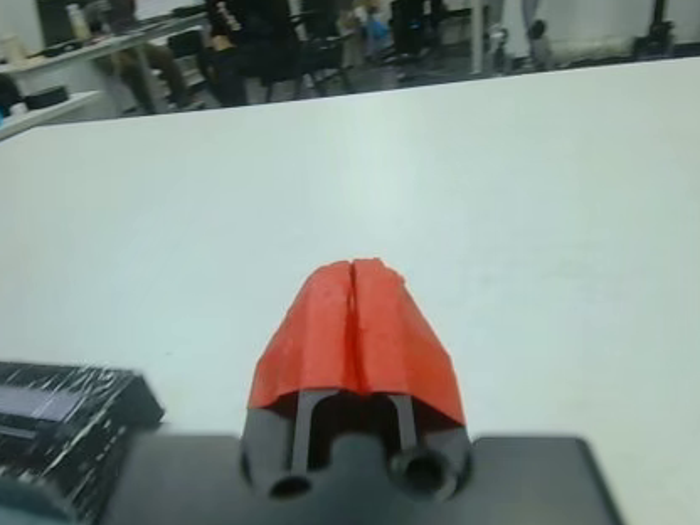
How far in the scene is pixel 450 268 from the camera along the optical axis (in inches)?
10.97

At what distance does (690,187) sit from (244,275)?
0.28 m

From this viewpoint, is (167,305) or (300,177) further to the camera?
(300,177)

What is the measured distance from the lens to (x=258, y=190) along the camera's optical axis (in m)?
0.45

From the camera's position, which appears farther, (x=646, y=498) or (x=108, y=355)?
(x=108, y=355)

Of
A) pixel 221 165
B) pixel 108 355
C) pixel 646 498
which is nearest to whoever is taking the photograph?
pixel 646 498

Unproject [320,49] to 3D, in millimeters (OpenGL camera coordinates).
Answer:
(-147, 1053, -2643)

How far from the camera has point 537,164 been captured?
391mm

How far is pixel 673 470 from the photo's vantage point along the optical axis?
14.8cm

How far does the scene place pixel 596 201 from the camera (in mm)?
319

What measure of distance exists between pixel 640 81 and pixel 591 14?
119.59 inches

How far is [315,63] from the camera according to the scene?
2.64 meters

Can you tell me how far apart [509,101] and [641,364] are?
42.8 centimetres

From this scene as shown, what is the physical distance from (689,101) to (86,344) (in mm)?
512

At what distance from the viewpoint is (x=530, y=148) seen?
420mm

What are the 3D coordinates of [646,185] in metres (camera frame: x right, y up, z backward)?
(0.187, 0.048, -0.323)

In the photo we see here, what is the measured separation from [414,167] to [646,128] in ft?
0.60

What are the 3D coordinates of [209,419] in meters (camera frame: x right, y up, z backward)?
(-0.059, -0.066, -0.205)

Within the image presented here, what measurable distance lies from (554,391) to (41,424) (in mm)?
195

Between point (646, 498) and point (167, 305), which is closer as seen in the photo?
point (646, 498)

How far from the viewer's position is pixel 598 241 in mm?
275

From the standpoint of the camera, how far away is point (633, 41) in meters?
3.04

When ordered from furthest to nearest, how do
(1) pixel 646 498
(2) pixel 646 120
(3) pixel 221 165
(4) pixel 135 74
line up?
(4) pixel 135 74 → (3) pixel 221 165 → (2) pixel 646 120 → (1) pixel 646 498
